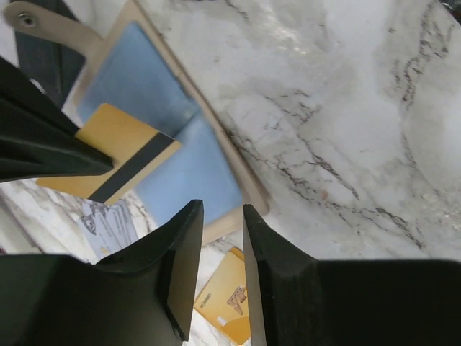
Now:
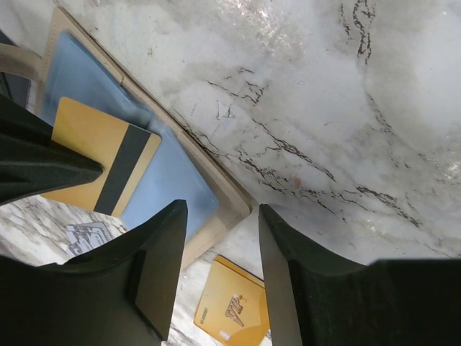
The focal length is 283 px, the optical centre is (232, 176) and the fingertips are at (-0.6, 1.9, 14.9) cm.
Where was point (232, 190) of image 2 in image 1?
[255, 190]
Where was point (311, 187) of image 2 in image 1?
[336, 201]
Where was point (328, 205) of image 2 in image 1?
[347, 218]
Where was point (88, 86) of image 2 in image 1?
[144, 76]
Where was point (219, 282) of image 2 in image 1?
[229, 272]
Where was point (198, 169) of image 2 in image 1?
[230, 166]
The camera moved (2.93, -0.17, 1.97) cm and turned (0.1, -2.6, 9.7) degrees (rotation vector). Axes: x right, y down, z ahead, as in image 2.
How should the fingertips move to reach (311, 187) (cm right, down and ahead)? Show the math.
Same point in image 1: (336, 201)
Lens distortion: small
Corrected for the turn = (336, 201) rotated by (-0.1, 2.6, -9.7) degrees = (354, 183)
Parallax in x = 354 - 311 = 43 px
Pixels from centre = 354 - 232 = 122 px
Depth = (focal length * move right - pixels from centre * move ahead) / parallax = (283 * 2.93 - 122 * 1.97) / 43 = (829.19 - 240.34) / 43 = 588.85 / 43 = 13.7 cm
Right of the camera = (x - centre x) * depth / focal length = (311 - 232) * 13.7 / 283 = 3.8 cm
Down from the camera = (y - centre y) * depth / focal length = (187 - 176) * 13.7 / 283 = 0.5 cm
Offset = (right, down, depth) - fingertips = (3.8, 0.5, 13.7) - (-0.6, 1.9, 14.9) = (4.4, -1.4, -1.2) cm
Would closing now pinch that exact spot? maybe
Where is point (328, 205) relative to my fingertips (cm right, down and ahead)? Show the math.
Same point in image 1: (347, 218)
Lens distortion: small
Corrected for the turn = (347, 218) rotated by (-0.1, 2.6, -9.7) degrees = (368, 198)
Parallax in x = 368 - 328 = 40 px
Pixels from centre = 368 - 232 = 136 px
Depth = (focal length * move right - pixels from centre * move ahead) / parallax = (283 * 2.93 - 136 * 1.97) / 40 = (829.19 - 267.92) / 40 = 561.27 / 40 = 14.0 cm
Right of the camera = (x - centre x) * depth / focal length = (328 - 232) * 14.0 / 283 = 4.7 cm
Down from the camera = (y - centre y) * depth / focal length = (205 - 176) * 14.0 / 283 = 1.4 cm
Offset = (right, down, depth) - fingertips = (4.7, 1.4, 14.0) - (-0.6, 1.9, 14.9) = (5.3, -0.5, -0.9) cm
Would closing now pinch that exact spot? no
